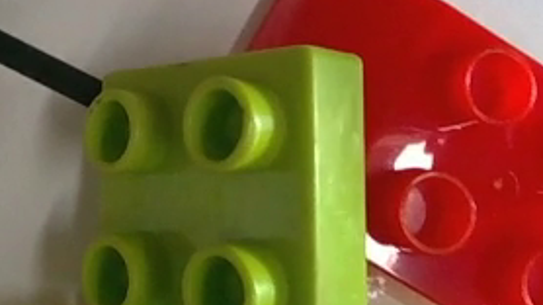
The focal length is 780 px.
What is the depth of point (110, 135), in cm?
8.7
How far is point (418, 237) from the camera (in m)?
0.085
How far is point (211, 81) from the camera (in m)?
0.075
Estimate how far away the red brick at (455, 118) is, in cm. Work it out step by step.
True size ≈ 2.8 cm
Edges: (377, 241), (505, 42)
Size in pixels = sqrt((505 - 377)^2 + (241 - 42)^2) = 237 px
Depth = focal length * true size / size in pixels = 780 * 2.8 / 237 = 9.2 cm
